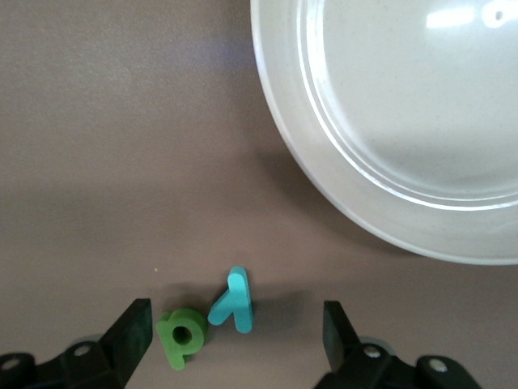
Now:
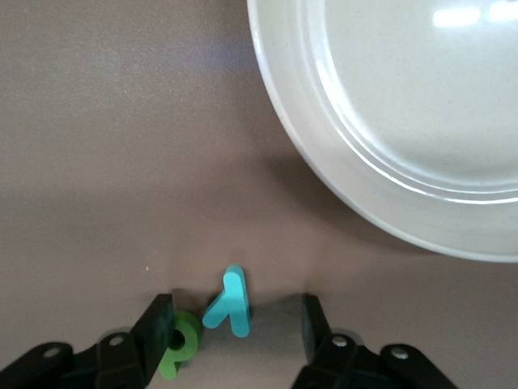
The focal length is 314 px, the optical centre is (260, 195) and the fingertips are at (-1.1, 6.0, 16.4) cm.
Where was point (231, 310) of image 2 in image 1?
[234, 308]
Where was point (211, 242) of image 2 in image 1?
[213, 240]
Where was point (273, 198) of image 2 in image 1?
[268, 195]
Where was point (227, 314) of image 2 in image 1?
[231, 311]
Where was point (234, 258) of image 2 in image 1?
[234, 253]
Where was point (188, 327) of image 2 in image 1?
[194, 323]
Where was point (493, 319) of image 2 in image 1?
[478, 315]
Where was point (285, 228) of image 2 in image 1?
[281, 227]
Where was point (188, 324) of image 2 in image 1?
[194, 321]
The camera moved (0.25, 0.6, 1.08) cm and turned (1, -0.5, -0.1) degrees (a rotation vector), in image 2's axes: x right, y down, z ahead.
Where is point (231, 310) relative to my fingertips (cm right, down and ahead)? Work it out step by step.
Same point in image 1: (234, 308)
Lens distortion: small
Without the rotation = (234, 308) rotated by (-1, 0.5, 0.1) degrees = (236, 314)
Parallax in x = 236 - 231 = 5 px, too small to triangulate
Estimated depth ≈ 15.1 cm
Right of the camera = (x - centre x) · depth / focal length = (231 - 260) · 15.1 / 314 = -1.4 cm
Down from the camera = (y - centre y) · depth / focal length = (310 - 195) · 15.1 / 314 = 5.5 cm
From the fingertips = (right, down, depth) - fingertips = (-1.4, 5.5, 15.1) - (-1.1, 6.0, 16.4) = (-0.3, -0.5, -1.3) cm
Would the fingertips close on that exact spot? yes
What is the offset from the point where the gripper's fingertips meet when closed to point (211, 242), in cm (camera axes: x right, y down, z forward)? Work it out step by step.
Same point in image 1: (213, 240)
Lens distortion: small
Without the rotation = (213, 240) rotated by (-1, 0.5, 0.1) degrees = (216, 245)
Parallax in x = 216 - 211 = 5 px, too small to triangulate
Estimated depth ≈ 15.0 cm
Right of the camera = (x - centre x) · depth / focal length = (211 - 260) · 15.0 / 314 = -2.3 cm
Down from the camera = (y - centre y) · depth / focal length = (242 - 195) · 15.0 / 314 = 2.2 cm
From the fingertips = (right, down, depth) - fingertips = (-2.3, 2.2, 15.0) - (-1.1, 6.0, 16.4) = (-1.2, -3.8, -1.4) cm
Would the fingertips close on that exact spot? no
